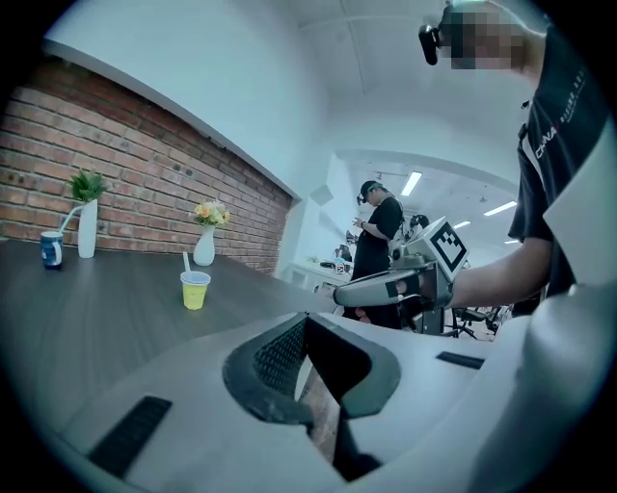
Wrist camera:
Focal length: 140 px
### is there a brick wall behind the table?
yes, there's a brick wall behind it.

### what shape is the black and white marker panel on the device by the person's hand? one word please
square

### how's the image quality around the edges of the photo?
dark, with fisheye distortion

### I'm trying to tell which is farther from the camera, the cup at (194, 290) or the spot at pixel (321, 181). Tell me briefly.
I'd go with the spot at pixel (321, 181).

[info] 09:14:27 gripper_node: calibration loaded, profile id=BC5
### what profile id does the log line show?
profile id BC5

